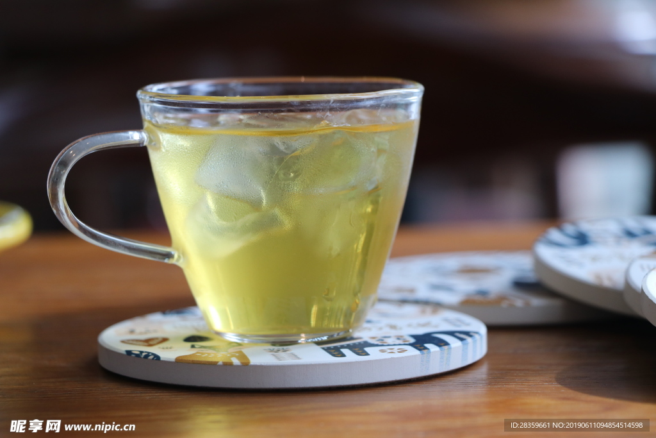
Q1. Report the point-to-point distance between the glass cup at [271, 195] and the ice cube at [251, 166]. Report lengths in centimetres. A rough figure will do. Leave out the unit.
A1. 1

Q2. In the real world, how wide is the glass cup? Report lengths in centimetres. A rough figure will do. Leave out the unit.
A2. 10

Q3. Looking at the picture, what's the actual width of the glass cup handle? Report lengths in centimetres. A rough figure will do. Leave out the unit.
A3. 4

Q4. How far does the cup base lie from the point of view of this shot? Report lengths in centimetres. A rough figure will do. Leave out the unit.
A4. 30

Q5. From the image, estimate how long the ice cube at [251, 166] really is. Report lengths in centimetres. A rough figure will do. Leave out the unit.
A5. 3

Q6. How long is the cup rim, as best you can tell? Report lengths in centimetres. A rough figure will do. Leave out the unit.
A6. 8

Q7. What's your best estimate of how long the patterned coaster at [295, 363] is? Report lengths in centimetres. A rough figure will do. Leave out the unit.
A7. 10

